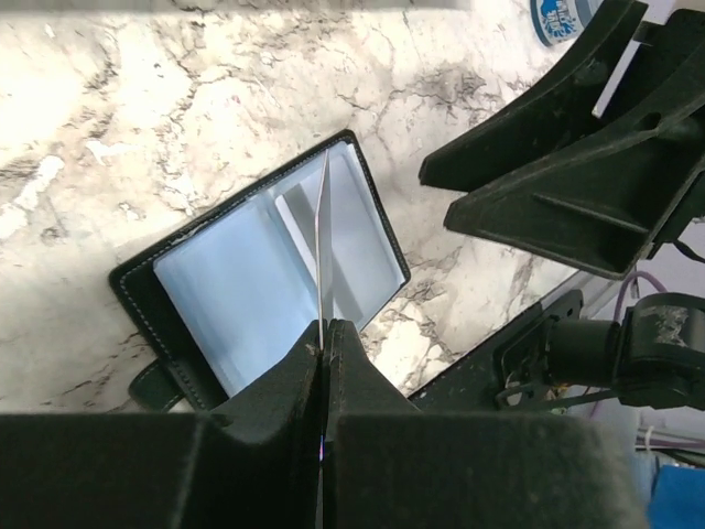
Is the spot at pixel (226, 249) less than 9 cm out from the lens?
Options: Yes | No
No
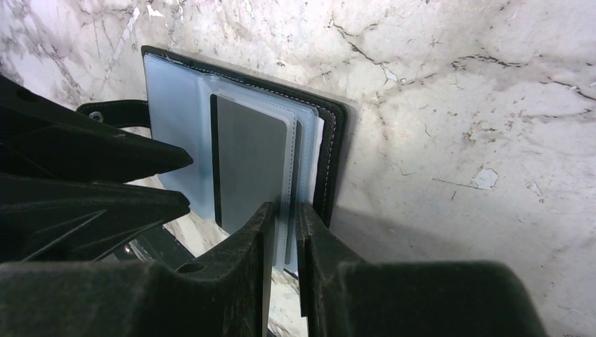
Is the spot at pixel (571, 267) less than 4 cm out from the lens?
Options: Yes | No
No
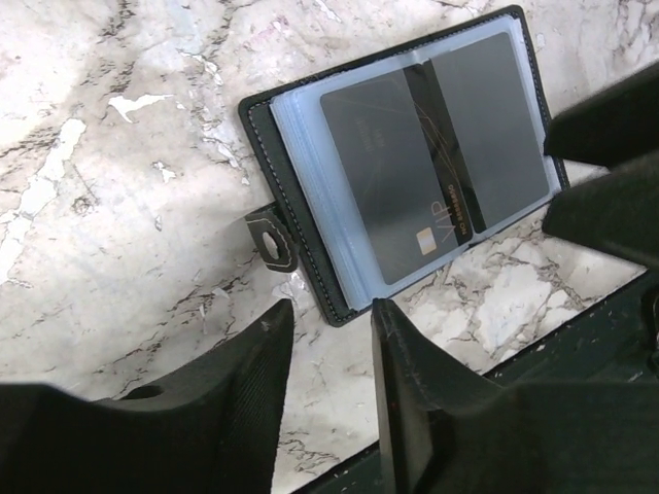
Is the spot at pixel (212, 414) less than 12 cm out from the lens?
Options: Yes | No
Yes
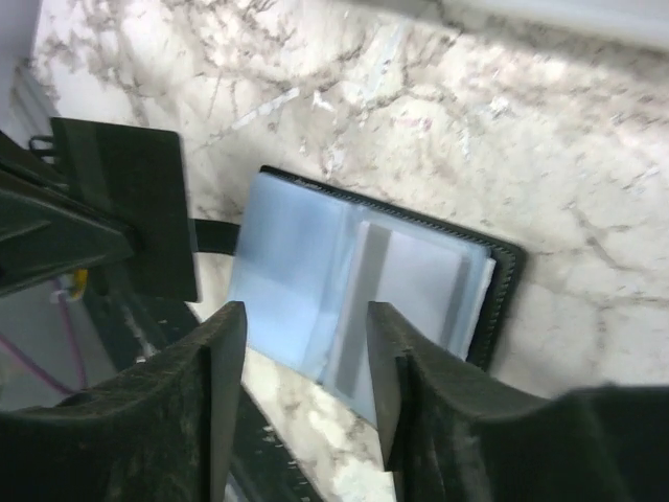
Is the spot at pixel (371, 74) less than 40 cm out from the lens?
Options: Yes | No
Yes
